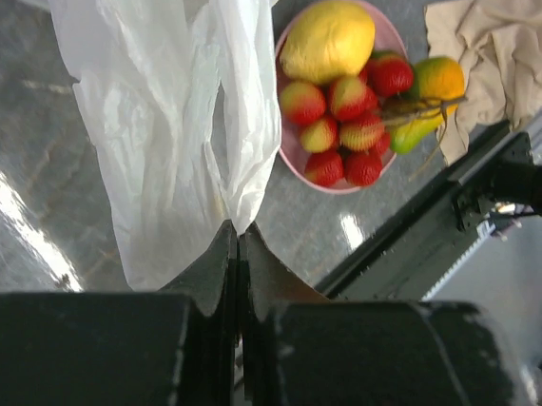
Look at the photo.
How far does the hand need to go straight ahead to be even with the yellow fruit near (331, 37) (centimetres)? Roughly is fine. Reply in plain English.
Moving straight along its axis, the tool tip reaches the level of the yellow fruit near (331, 37) after 21 cm.

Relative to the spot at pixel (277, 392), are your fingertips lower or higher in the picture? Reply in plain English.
The fingertips are higher in the picture.

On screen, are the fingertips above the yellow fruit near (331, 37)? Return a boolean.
False.

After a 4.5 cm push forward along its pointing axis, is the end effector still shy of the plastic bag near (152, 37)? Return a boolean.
True

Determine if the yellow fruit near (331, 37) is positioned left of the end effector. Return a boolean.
False

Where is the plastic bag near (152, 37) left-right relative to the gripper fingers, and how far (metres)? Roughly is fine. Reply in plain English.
I need to move sideways to line up with the plastic bag near (152, 37), and the move is 0.04 m to the left.

